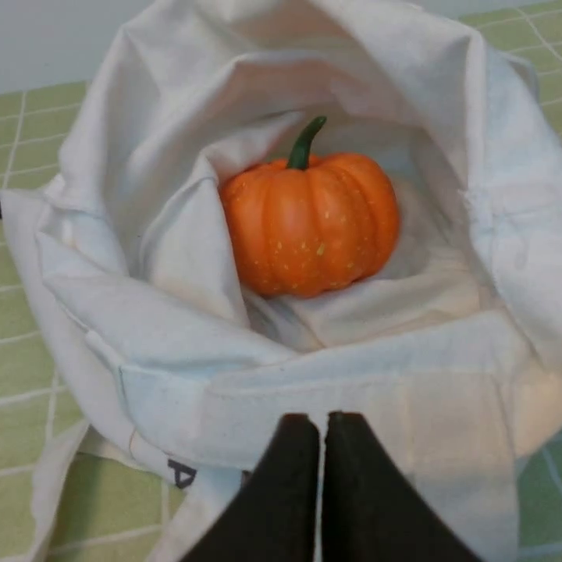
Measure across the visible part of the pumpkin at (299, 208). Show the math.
Physical size: about 6.5 cm
Edges: (268, 162), (351, 285)
Size in pixels = sqrt((351 - 268)^2 + (285 - 162)^2) = 148 px
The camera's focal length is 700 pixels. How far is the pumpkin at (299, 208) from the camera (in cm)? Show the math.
Distance = focal length * physical size / size in pixels = 700 * 6.5 / 148 = 30.7 cm
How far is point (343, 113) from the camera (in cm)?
31.8
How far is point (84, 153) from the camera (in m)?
0.263
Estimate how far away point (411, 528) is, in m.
0.080
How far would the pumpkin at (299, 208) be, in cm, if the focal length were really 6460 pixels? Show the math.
Distance = focal length * physical size / size in pixels = 6460 * 6.5 / 148 = 283.7 cm
